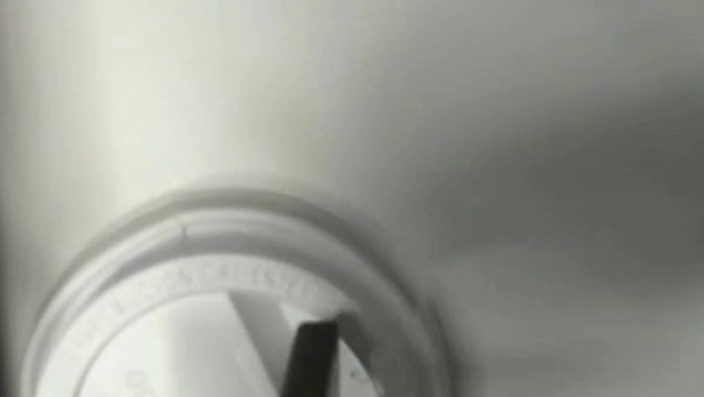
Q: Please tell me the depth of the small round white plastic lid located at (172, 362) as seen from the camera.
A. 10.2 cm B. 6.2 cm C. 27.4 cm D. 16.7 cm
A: D
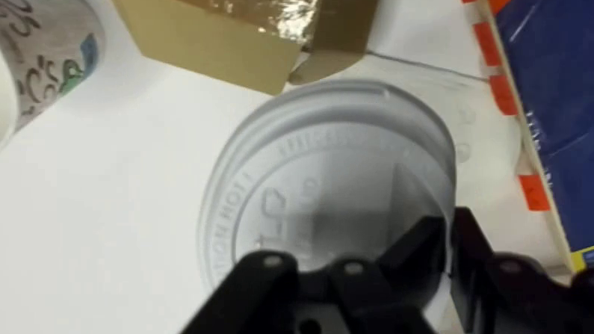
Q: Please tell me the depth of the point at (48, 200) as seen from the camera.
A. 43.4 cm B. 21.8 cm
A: A
